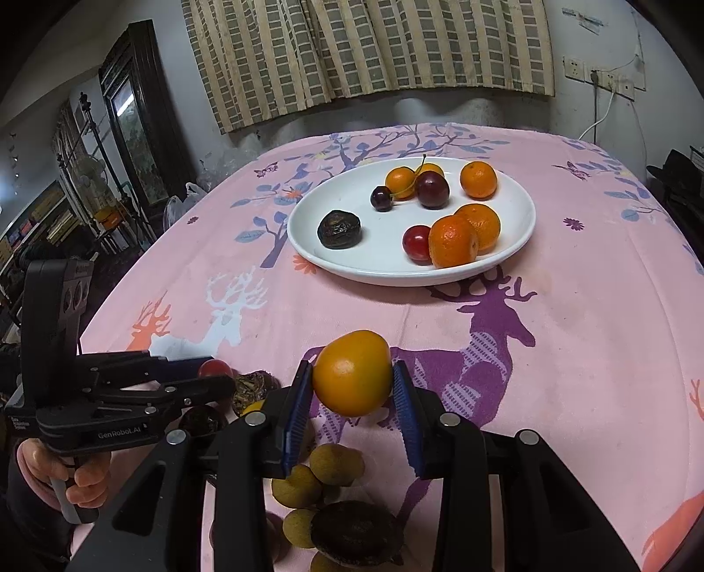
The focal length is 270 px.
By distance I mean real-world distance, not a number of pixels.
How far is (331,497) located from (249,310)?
0.177m

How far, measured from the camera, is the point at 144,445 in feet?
0.300

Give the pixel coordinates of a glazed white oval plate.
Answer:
(519,229)

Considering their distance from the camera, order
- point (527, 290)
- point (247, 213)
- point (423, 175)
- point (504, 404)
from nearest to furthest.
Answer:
point (504, 404) < point (527, 290) < point (423, 175) < point (247, 213)

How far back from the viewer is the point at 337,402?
115mm

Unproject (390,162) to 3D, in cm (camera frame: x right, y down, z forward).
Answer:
(5.1, -19.4, 34.6)

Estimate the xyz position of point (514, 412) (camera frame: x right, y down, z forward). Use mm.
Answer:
(92, 65, 127)

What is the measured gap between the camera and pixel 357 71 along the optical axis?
0.660 m

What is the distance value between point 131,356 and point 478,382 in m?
0.260

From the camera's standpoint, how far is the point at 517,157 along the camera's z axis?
1.162 ft

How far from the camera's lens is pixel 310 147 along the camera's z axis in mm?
568

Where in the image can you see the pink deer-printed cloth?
(594, 352)

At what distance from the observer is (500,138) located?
0.423m

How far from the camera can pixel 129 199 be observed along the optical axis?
1467 mm

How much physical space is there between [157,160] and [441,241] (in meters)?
1.678

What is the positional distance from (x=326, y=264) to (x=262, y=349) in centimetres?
8.4

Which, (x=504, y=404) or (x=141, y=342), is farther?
(x=141, y=342)

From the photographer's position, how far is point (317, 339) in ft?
0.648

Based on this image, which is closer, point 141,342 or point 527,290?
point 527,290

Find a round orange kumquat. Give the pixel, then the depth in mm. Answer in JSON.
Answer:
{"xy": [353, 373], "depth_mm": 114}
